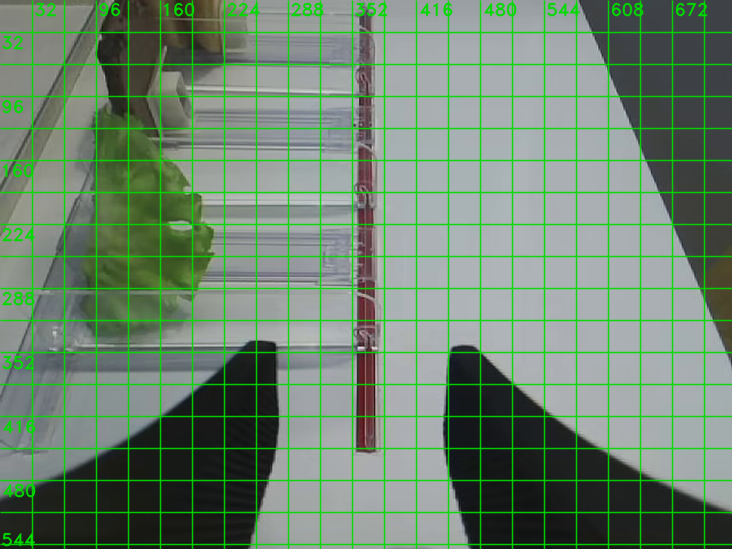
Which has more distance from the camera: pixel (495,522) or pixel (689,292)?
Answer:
pixel (689,292)
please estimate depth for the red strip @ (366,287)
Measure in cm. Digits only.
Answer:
33.5
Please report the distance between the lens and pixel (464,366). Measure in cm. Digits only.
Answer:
10.5
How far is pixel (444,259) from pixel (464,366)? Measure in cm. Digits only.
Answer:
24.8
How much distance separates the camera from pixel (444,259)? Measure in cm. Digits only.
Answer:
35.0
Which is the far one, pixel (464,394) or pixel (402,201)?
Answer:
pixel (402,201)
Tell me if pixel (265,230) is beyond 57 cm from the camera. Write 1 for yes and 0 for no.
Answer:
0
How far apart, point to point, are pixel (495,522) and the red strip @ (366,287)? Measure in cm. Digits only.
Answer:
25.3
